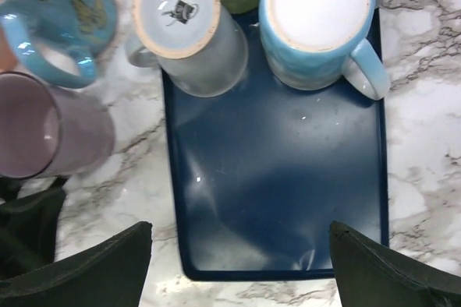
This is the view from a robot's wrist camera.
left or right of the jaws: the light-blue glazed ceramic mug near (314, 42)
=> right
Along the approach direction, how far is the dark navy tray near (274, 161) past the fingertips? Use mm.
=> 142 millimetres
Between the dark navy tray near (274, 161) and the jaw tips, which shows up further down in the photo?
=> the jaw tips
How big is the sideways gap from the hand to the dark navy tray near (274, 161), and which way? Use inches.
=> right by 1.2 inches
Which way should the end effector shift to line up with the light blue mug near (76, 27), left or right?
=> left
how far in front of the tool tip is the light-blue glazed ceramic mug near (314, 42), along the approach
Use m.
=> 0.136 metres
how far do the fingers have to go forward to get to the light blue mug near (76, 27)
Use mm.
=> 205 millimetres
